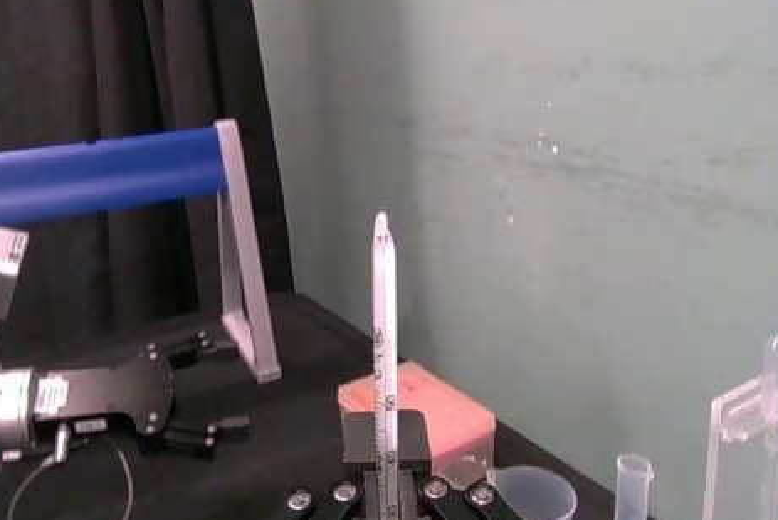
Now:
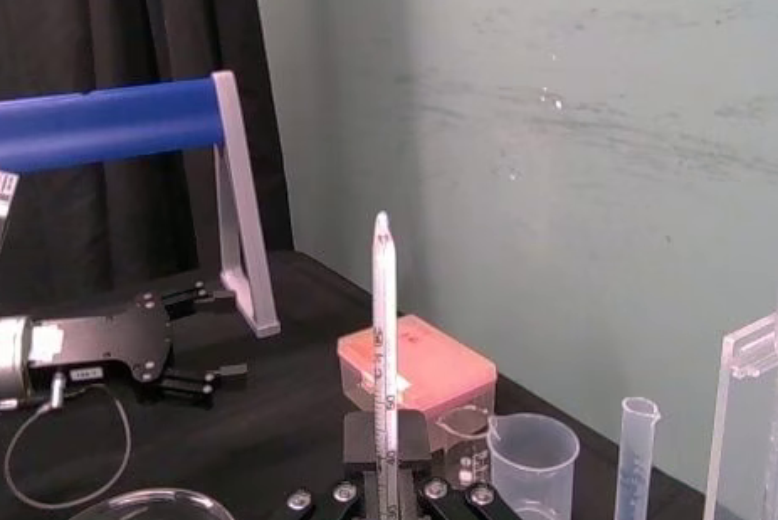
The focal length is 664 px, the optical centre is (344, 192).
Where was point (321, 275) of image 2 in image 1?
[322, 318]
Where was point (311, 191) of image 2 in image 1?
[311, 229]
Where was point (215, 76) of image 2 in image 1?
[218, 126]
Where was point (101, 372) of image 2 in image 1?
[105, 424]
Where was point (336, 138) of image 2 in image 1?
[337, 178]
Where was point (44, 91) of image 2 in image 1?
[49, 132]
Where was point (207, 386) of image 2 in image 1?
[209, 438]
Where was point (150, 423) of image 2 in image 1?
[152, 473]
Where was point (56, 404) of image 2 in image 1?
[60, 458]
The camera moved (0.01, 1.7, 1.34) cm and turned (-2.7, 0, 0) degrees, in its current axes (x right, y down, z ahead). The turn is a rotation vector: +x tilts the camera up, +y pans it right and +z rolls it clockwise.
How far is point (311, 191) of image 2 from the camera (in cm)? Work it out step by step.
Match in image 1: (311, 229)
Lens distortion: small
Corrected for the turn = (311, 229) rotated by (2.7, 0, 0) degrees = (311, 198)
Shift in y = 198 - 191 = 7 px, too small to triangulate
Estimated depth ≈ 152.6 cm
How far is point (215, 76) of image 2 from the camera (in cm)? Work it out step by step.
Match in image 1: (218, 126)
Lens distortion: small
Corrected for the turn = (218, 126) rotated by (2.7, 0, 0) degrees = (217, 94)
Shift in y = 94 - 76 = 18 px
Pixels from centre = 94 - 192 = -98 px
Depth = (focal length × move down - pixels from centre × move ahead) / shift = (664 × 1.7 - (-98) × 1.34) / 18 = (1128.8 - (-131.32)) / 18 = 1260.12 / 18 = 70.0 cm
